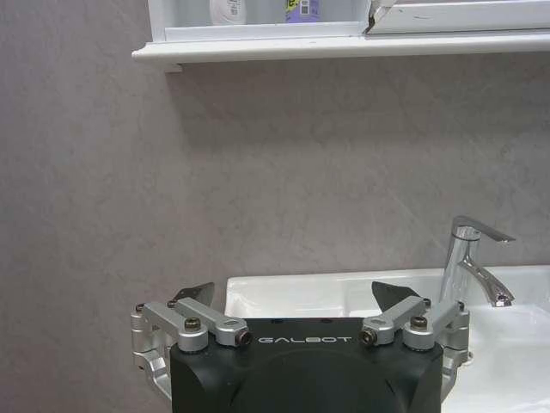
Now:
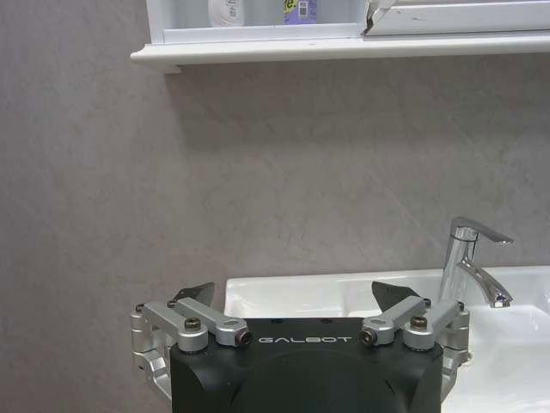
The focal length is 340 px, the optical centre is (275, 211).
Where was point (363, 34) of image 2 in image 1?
[365, 33]
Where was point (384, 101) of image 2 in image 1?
[385, 100]
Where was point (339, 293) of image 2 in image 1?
[339, 293]
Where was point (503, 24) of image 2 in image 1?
[505, 23]
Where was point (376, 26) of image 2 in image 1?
[378, 24]
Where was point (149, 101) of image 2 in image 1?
[150, 100]
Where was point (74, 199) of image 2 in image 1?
[75, 198]
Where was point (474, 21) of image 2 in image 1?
[476, 20]
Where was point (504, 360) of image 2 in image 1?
[506, 360]
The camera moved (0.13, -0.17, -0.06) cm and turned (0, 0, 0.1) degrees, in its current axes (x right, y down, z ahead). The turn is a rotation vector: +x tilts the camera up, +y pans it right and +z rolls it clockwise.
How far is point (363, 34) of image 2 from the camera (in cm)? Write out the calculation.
Match in image 1: (365, 33)
Lens distortion: small
With the camera's turn undone = (365, 33) rotated by (0, 0, -0.1) degrees = (365, 33)
Shift in x = 365 - 363 = 2 px, too small to triangulate
Estimated depth ≈ 42.9 cm
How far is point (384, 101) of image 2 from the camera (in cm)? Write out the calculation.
Match in image 1: (385, 100)
Lens distortion: small
With the camera's turn undone = (385, 100) rotated by (0, 0, -0.1) degrees = (385, 100)
Shift in x = 385 - 384 = 1 px, too small to triangulate
Estimated depth ≈ 55.5 cm
